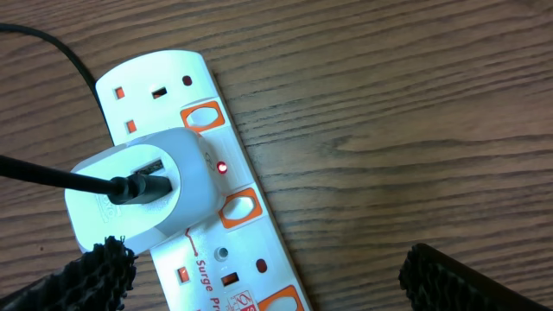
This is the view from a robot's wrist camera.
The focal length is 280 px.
Operator: Is the small red light located at (223, 167) within 14 mm of the gripper's line of approach?
Robot: No
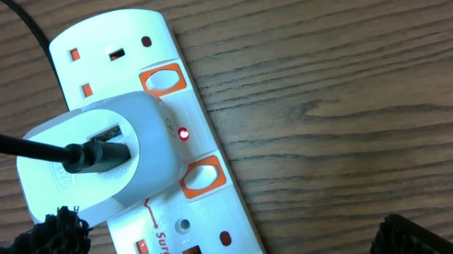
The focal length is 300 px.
Operator: Is the small red light located at (183, 132) within 40 mm of the gripper's line of approach?
Robot: Yes
